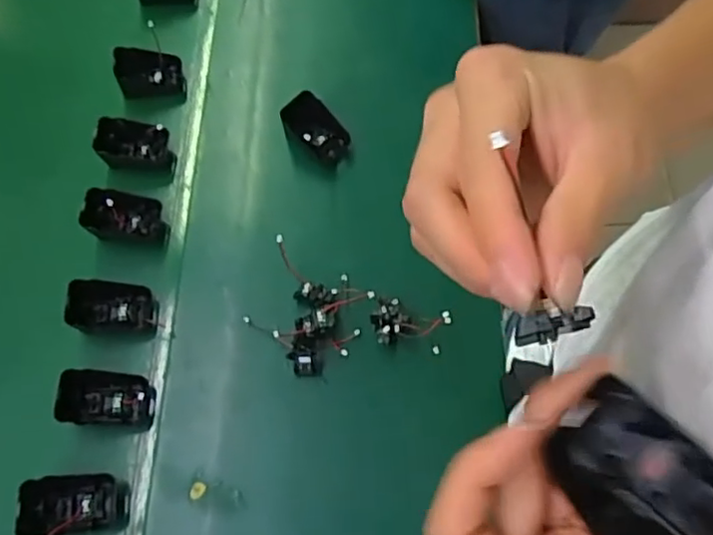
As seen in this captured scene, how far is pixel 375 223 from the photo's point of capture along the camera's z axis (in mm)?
604

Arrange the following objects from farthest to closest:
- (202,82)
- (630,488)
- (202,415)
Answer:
(202,82), (202,415), (630,488)

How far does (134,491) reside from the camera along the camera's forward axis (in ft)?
1.700

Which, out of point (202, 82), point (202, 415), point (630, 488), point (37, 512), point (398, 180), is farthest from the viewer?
point (202, 82)

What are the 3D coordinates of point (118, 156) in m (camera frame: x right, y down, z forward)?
(-0.234, -0.109, 0.615)

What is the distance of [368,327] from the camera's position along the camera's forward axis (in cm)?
55.0

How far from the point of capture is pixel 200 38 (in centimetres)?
71.1

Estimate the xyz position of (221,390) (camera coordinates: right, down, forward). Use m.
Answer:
(-0.116, 0.106, 0.539)

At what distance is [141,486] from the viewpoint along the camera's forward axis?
20.25 inches

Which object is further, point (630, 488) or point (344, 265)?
point (344, 265)

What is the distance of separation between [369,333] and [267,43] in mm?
348

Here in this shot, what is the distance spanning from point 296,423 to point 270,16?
17.58 inches

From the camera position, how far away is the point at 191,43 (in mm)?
710

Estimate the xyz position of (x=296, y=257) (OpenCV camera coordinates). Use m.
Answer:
(-0.055, -0.010, 0.577)

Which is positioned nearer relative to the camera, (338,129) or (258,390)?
(258,390)

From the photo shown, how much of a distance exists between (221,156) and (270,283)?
15.0 cm

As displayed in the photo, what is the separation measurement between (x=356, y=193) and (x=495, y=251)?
1.467 feet

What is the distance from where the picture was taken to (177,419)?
20.87 inches

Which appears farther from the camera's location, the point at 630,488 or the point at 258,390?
the point at 258,390

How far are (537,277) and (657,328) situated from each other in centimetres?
14.2

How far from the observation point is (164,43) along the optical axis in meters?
0.701

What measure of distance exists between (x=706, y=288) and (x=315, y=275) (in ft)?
1.172

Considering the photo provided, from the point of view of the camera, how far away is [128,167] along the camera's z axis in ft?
2.049
